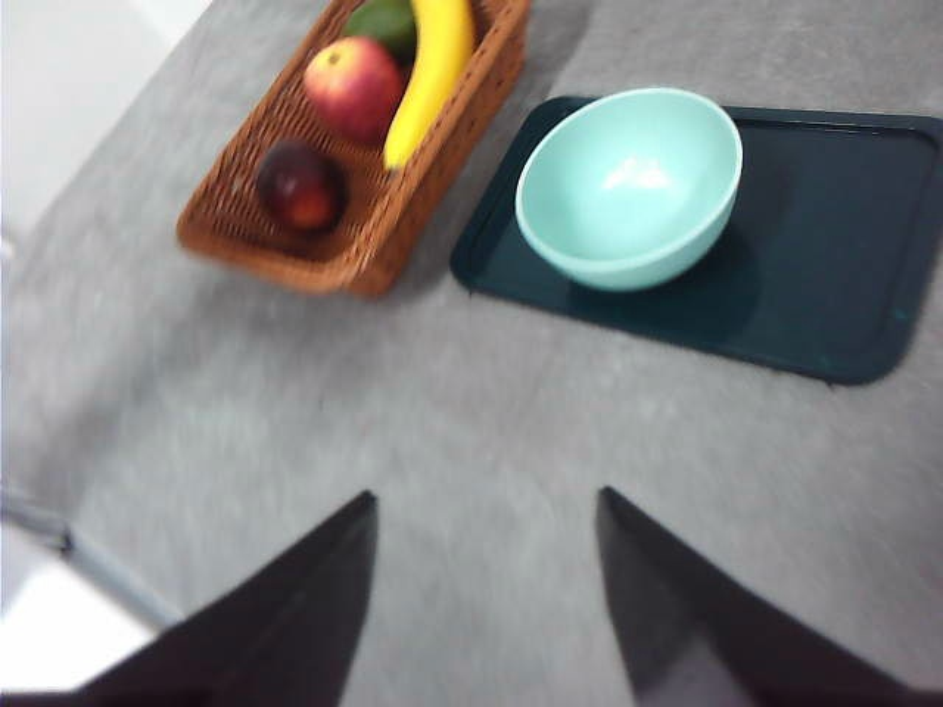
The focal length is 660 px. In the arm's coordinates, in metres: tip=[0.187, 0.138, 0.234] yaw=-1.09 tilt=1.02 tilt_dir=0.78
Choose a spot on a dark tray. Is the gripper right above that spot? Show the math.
Dark tray: pixel (811, 286)
Spot straight below the gripper: (695, 672)
Offset right in the picture ~ 0.088 m
Offset up in the picture ~ 0.175 m
Picture right, in the arm's axes = (cos(yaw), sin(yaw)) = (cos(-1.09), sin(-1.09)) = (0.462, -0.887)
Picture up, in the arm's axes = (-sin(yaw), cos(yaw)) = (0.887, 0.462)
Move = offset right * picture right + offset up * picture up = 0.088 * (0.462, -0.887) + 0.175 * (0.887, 0.462) = (0.196, 0.003) m
Goal = tip + move = (0.187, 0.138) + (0.196, 0.003) = (0.383, 0.141) m
Length of the move = sqrt(0.196**2 + 0.003**2) = 0.196 m
Lined up (within 0.02 m)? 0.196 >= 0.02, so no
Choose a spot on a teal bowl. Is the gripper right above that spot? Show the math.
Teal bowl: pixel (626, 190)
Spot straight below the gripper: (695, 672)
Offset right in the picture ~ 0.006 m (measured in the arm's xy plane; from this camera angle, the point appears left of the landing spot)
Offset up in the picture ~ 0.265 m
Picture right, in the arm's axes = (cos(yaw), sin(yaw)) = (cos(-1.09), sin(-1.09)) = (0.462, -0.887)
Picture up, in the arm's axes = (-sin(yaw), cos(yaw)) = (0.887, 0.462)
Move = offset right * picture right + offset up * picture up = 0.006 * (0.462, -0.887) + 0.265 * (0.887, 0.462) = (0.238, 0.117) m
Goal = tip + move = (0.187, 0.138) + (0.238, 0.117) = (0.425, 0.255) m
Length of the move = sqrt(0.238**2 + 0.117**2) = 0.265 m
Lined up (within 0.02 m)? 0.265 >= 0.02, so no
